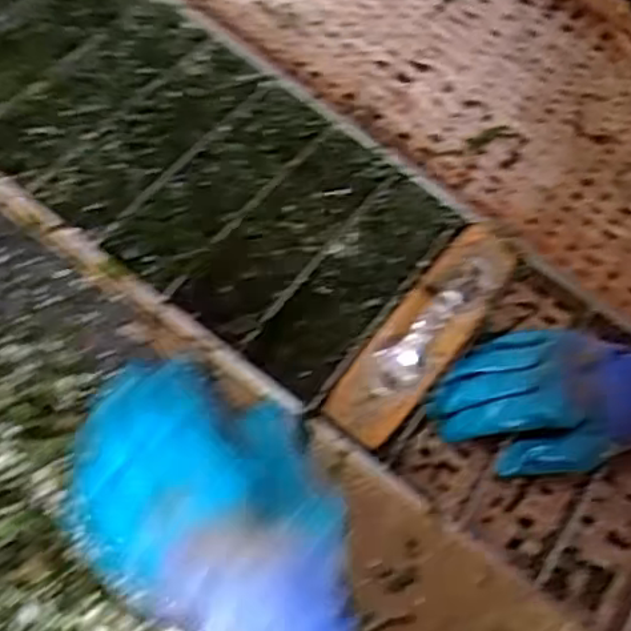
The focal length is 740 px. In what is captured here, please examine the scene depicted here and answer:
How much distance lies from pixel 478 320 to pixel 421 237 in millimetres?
84

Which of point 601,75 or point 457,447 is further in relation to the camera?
point 601,75

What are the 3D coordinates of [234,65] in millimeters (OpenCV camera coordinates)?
(-68, -202, 640)

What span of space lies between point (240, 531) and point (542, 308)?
1.270ft

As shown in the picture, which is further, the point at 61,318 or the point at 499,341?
the point at 499,341

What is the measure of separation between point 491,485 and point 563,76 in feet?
1.354

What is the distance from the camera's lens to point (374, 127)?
25.75 inches

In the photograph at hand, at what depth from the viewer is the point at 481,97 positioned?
2.319 ft

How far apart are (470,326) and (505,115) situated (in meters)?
0.237

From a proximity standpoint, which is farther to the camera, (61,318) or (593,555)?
(593,555)

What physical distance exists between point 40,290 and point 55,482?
0.454 feet

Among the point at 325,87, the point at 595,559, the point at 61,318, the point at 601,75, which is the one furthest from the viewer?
the point at 601,75

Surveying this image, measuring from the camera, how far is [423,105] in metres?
0.684

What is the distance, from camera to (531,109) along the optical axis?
716 mm

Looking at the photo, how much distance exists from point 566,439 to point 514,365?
63 mm

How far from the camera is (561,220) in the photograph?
660 millimetres

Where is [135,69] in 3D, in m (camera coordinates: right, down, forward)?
(-0.147, -0.195, 0.620)

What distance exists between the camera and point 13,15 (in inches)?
23.91

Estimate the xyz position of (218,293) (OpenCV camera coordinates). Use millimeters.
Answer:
(-69, -14, 529)

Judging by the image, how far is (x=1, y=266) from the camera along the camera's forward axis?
49.0cm

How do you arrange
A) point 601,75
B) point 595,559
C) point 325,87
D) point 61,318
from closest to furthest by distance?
point 61,318 → point 595,559 → point 325,87 → point 601,75

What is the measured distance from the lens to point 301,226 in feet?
1.900

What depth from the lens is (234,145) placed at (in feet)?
1.975
